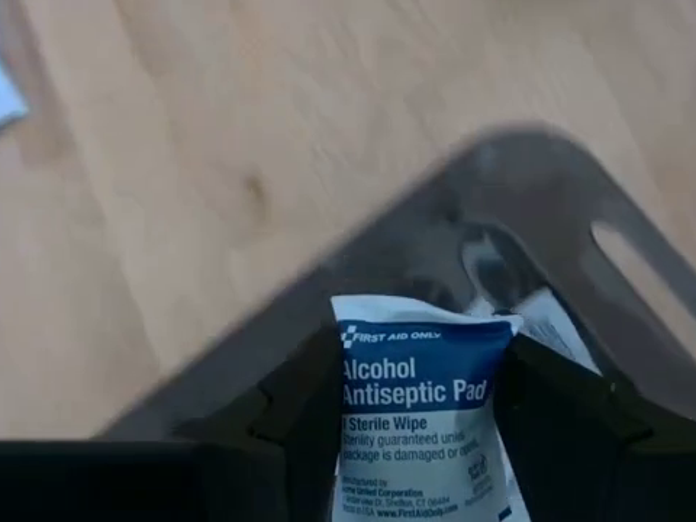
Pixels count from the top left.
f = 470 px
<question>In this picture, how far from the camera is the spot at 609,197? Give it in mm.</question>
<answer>191 mm</answer>
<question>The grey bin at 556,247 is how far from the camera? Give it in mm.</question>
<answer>193 mm</answer>
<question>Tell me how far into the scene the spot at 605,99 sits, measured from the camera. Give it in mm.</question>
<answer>194 mm</answer>
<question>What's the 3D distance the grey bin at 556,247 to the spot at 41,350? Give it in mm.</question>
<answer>237 mm</answer>
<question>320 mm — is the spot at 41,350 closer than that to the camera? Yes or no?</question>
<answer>yes</answer>
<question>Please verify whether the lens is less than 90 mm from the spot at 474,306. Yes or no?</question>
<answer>no</answer>
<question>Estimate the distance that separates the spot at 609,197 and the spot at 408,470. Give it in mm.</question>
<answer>154 mm</answer>
